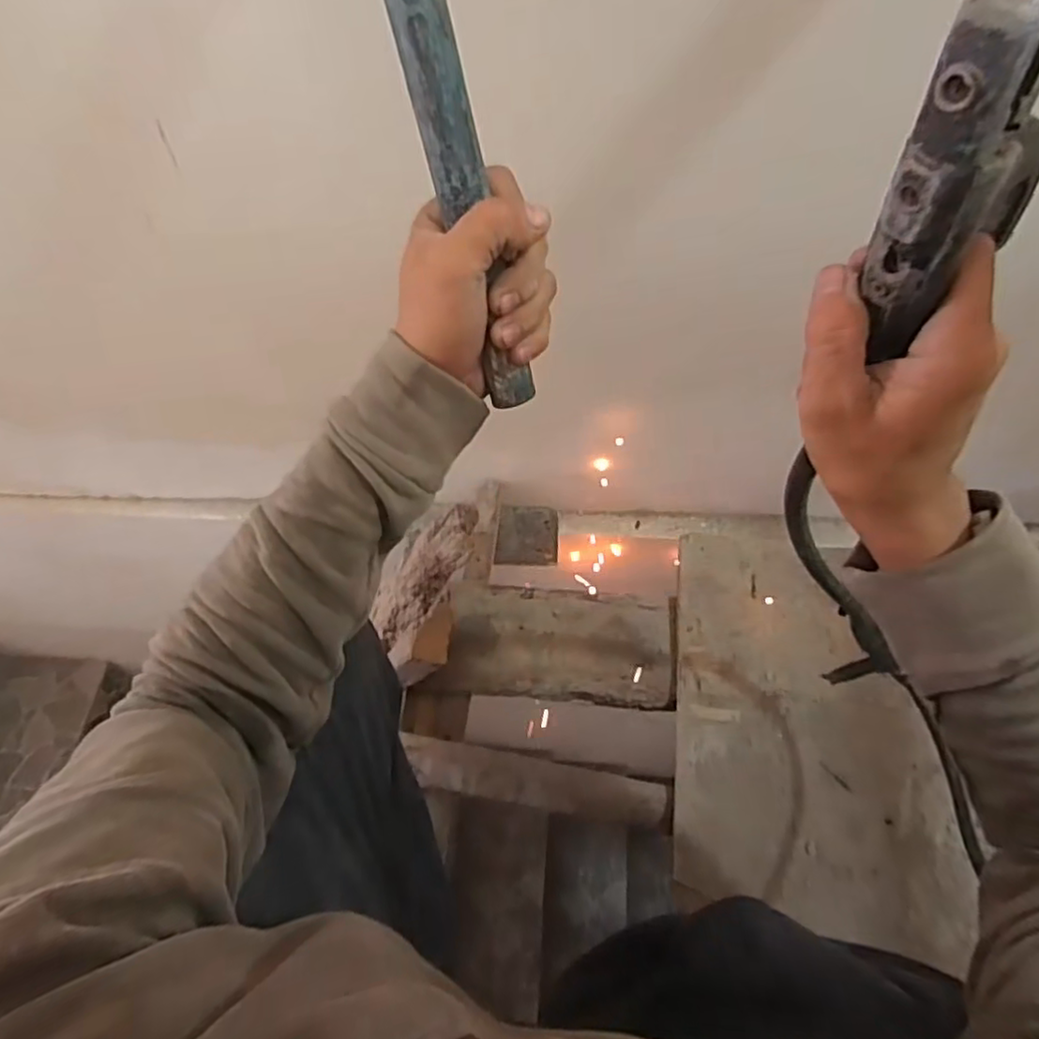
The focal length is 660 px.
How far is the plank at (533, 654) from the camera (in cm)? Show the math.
Edges: (450, 639), (675, 657)
True size ≈ 26.7 cm
Size in the image = √((675 − 450)² + (657 − 639)²) = 226 px
Distance from the camera = focal length × true size / size in the image = 660 × 26.7 / 226 = 78.0 cm
